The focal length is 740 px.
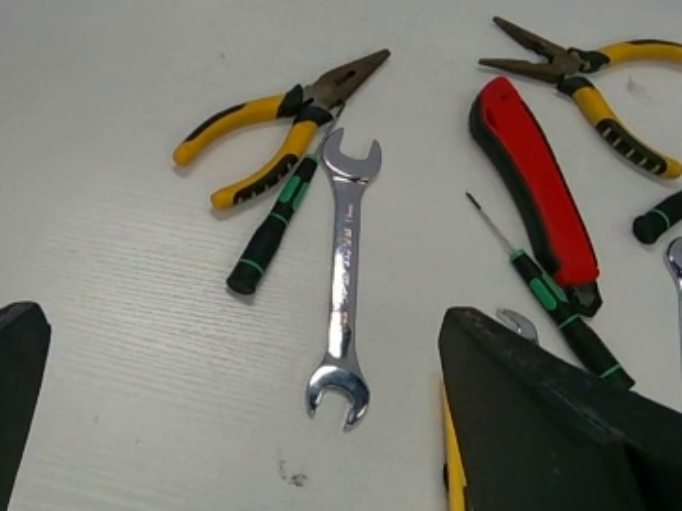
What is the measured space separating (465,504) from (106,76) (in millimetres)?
326

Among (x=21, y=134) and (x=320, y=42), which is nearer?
(x=21, y=134)

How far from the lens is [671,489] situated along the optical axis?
70mm

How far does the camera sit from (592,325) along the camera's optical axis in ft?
1.458

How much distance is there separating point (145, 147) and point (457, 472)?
255mm

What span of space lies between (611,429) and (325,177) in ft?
1.217

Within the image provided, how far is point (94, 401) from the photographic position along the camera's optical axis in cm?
37.2

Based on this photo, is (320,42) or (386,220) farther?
(320,42)

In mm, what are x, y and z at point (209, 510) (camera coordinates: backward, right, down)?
(-364, -66, 127)

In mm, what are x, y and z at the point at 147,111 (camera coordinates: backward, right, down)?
(-444, -120, -89)

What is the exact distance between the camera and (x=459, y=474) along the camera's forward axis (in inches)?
15.29

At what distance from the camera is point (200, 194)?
1.406 feet

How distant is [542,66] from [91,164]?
303mm

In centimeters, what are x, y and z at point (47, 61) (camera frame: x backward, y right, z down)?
(-44.4, -18.5, -12.3)

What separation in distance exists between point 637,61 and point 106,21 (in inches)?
14.48

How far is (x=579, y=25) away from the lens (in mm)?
536

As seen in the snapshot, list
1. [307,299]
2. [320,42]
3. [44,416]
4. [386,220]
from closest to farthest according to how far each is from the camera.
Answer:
[44,416] → [307,299] → [386,220] → [320,42]

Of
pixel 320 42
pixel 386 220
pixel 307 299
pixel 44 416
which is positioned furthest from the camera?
pixel 320 42

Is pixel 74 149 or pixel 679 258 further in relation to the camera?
pixel 679 258

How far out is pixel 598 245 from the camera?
46.7 centimetres

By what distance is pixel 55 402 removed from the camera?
1.208ft

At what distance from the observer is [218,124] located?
43.6 centimetres

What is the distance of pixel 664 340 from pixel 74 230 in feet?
1.145
